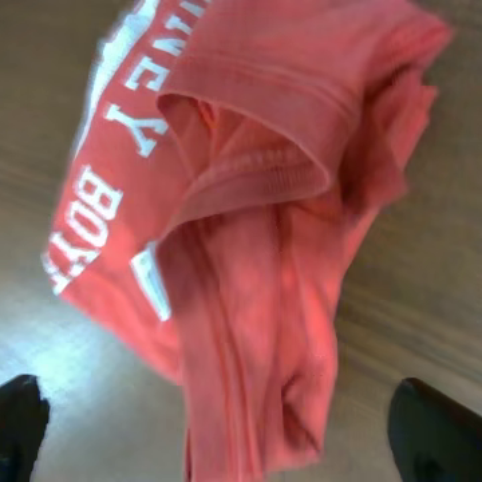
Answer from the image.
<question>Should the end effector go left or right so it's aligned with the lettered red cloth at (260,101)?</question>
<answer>right</answer>
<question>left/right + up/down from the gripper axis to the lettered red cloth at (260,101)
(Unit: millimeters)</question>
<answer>16 millimeters to the right; 51 millimeters up</answer>
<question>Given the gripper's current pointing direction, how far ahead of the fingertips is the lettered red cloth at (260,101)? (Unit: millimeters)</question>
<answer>96 millimeters</answer>
